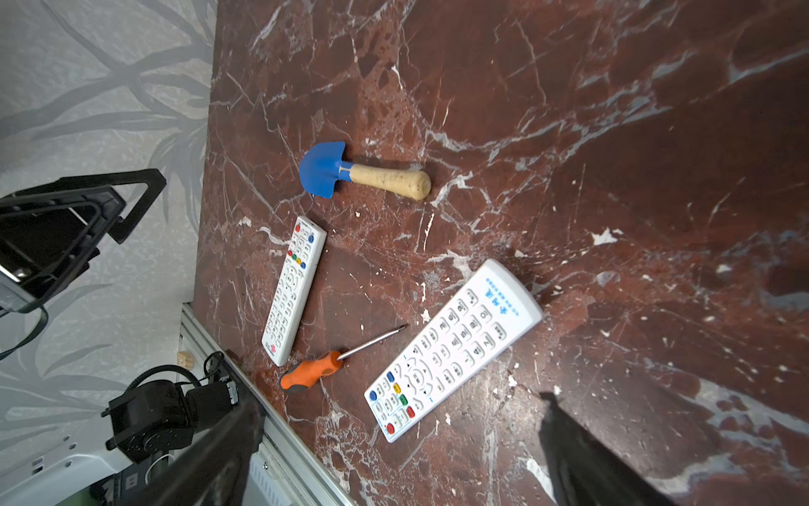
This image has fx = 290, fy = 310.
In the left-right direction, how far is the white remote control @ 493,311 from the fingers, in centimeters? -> right: 7.0 cm
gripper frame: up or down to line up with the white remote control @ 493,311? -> down
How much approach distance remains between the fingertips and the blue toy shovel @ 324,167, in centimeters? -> about 27.8 cm
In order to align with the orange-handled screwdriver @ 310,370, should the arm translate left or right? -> left
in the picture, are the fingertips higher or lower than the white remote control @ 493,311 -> lower
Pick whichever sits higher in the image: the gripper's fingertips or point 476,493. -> the gripper's fingertips
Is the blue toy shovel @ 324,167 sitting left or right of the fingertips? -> left
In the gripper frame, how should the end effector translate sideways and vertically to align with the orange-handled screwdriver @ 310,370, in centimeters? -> left: 9.3 cm and down: 16.9 cm
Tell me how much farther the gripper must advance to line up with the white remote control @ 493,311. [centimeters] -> about 9.7 cm
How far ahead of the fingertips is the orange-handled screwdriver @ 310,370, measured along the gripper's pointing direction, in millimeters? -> about 176 mm
